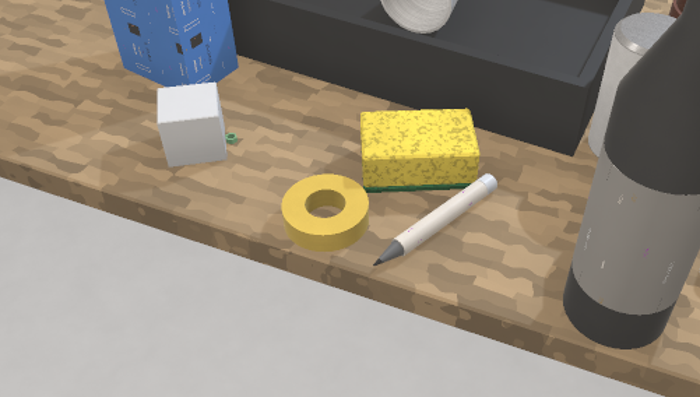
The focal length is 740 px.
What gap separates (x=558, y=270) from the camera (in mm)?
555

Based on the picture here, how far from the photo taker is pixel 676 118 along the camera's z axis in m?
0.371

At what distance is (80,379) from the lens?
1221 mm

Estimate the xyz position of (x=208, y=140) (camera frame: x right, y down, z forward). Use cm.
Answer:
(-11.8, -4.9, 64.1)

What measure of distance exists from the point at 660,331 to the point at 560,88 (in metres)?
0.218

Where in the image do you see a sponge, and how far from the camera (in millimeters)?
[418,150], 600 millimeters

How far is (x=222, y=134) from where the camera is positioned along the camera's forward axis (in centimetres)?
64.5

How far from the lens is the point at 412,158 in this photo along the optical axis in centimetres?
59.6

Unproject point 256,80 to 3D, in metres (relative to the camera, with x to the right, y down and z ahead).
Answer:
(-0.091, -0.116, 0.743)

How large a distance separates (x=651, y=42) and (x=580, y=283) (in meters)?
0.206

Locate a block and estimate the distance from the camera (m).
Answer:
[192, 125], 0.627 m

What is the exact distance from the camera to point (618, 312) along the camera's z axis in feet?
1.565

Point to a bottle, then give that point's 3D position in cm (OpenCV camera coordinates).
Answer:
(674, 139), at (17.0, -3.1, 37.5)

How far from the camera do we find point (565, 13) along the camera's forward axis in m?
0.816

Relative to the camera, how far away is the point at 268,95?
28.52 inches
